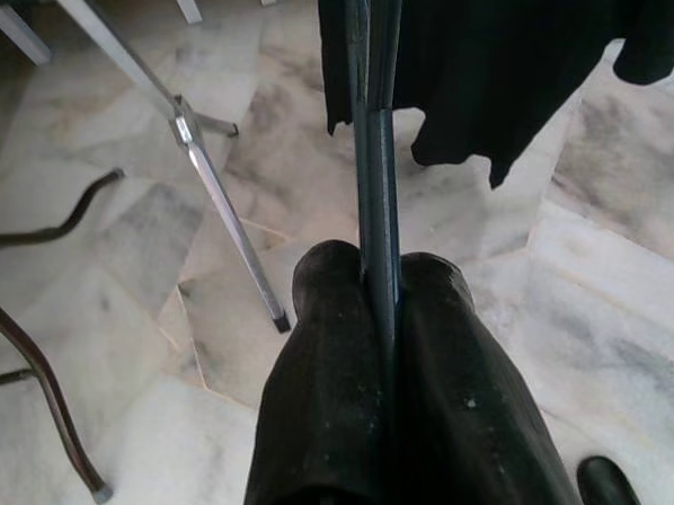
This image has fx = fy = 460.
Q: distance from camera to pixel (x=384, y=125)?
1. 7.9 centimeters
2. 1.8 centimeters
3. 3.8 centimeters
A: 1.
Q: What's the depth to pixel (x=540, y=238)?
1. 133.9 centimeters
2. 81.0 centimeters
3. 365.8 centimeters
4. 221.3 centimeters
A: 2.
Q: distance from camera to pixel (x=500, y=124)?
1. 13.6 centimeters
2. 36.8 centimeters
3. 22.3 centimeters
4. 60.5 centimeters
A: 4.
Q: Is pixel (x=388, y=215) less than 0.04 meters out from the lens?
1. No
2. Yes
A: 1.
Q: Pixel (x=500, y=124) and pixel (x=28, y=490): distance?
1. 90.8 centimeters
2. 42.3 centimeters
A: 1.
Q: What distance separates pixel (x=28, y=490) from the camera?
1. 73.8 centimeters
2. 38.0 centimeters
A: 1.
